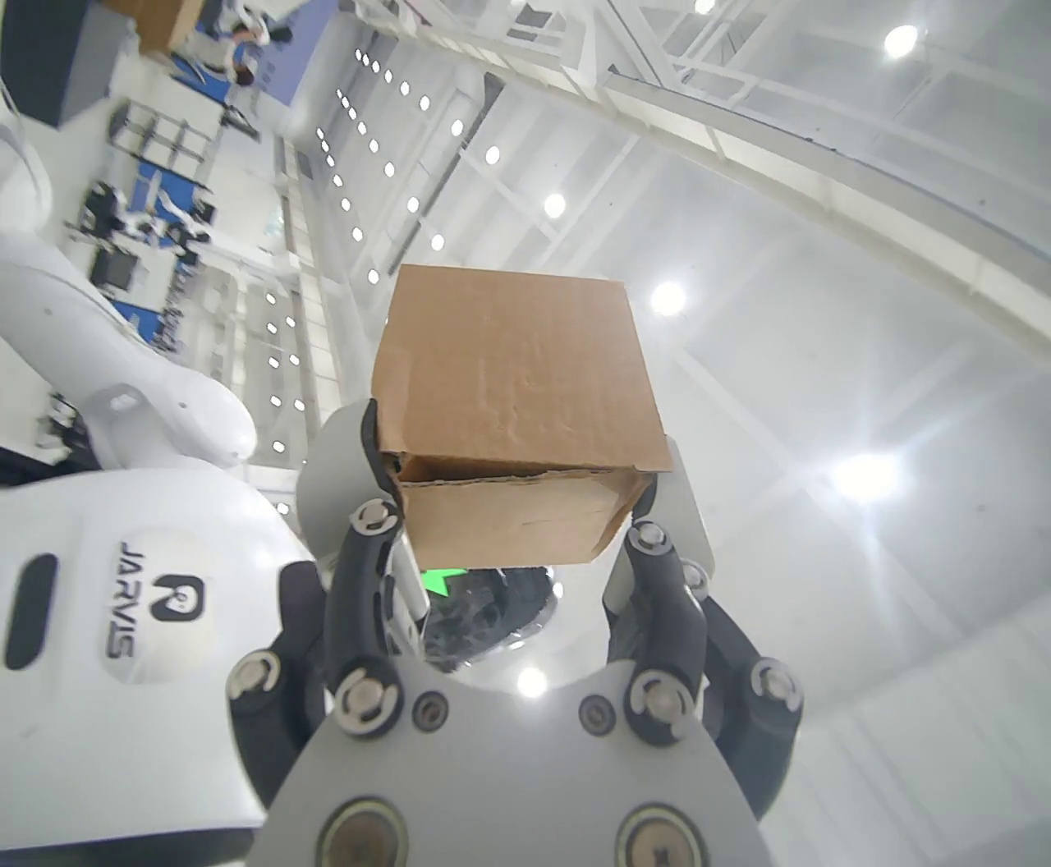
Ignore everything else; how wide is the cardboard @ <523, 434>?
7.7 cm
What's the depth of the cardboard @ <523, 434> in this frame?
10.3 cm
